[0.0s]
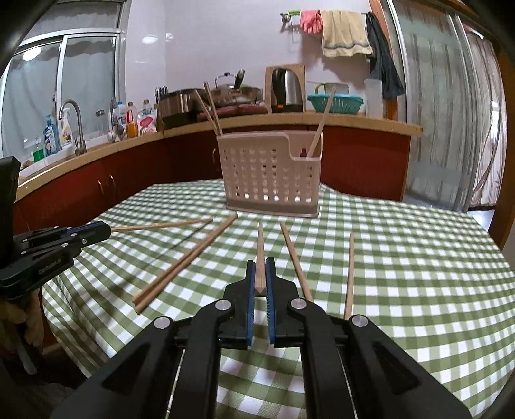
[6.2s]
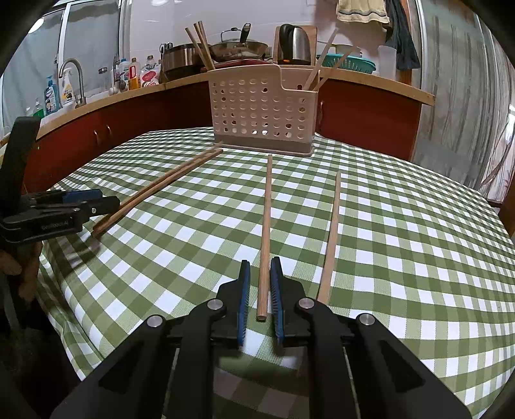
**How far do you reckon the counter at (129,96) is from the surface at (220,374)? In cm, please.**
approximately 97.4 centimeters

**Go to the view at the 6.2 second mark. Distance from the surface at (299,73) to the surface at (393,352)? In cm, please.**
approximately 36.4 centimeters

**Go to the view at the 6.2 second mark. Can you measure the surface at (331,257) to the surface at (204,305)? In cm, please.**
approximately 9.5 centimeters

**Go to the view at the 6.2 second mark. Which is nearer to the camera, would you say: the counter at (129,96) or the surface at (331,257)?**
the surface at (331,257)

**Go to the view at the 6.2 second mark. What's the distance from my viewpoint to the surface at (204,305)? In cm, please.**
approximately 7.4 centimeters

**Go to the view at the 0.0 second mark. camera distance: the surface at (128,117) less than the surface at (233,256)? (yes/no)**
no

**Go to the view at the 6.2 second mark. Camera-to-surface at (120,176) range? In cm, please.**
approximately 27.2 centimeters

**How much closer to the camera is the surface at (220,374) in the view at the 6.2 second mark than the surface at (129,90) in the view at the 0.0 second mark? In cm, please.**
96.3 centimeters

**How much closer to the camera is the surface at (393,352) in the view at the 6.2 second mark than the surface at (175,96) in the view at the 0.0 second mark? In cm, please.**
84.3 centimeters

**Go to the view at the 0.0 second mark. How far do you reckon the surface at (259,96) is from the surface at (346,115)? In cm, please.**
approximately 81.1 centimeters

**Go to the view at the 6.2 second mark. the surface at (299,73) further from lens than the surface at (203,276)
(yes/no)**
yes

